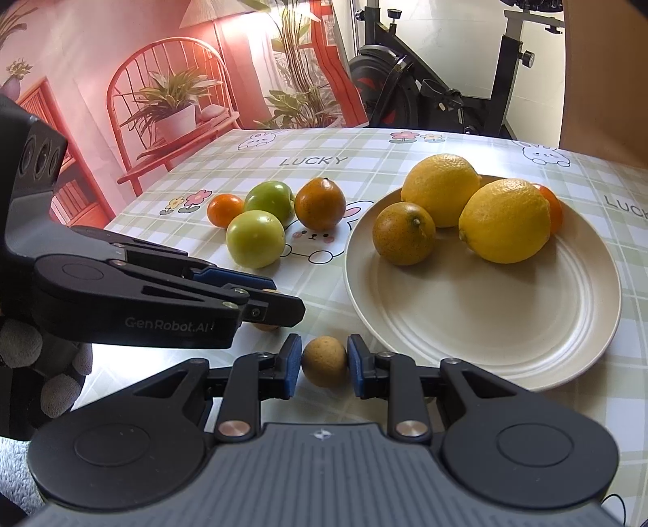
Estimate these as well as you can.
what is the distance from camera to point (460, 185) minus the distance to point (245, 313)
I need it in m. Tell me briefly.
Looks like 0.05 metres.
what is the distance from camera to point (351, 11) minus the distance to point (331, 206)
I need it in m. Tell me briefly.
Looks like 0.86 metres.
what is the distance from camera to point (268, 106) minus the distance to point (394, 250)
I need it in m. Tell me briefly.
Looks like 0.78 metres.
I need to know if point (534, 153) is closer than 0.6 metres to the camera.
Yes.
Kindly provide the distance between point (460, 185) and point (331, 206). I need it in m. Tell me briefly.
Roughly 0.10 metres in a straight line.
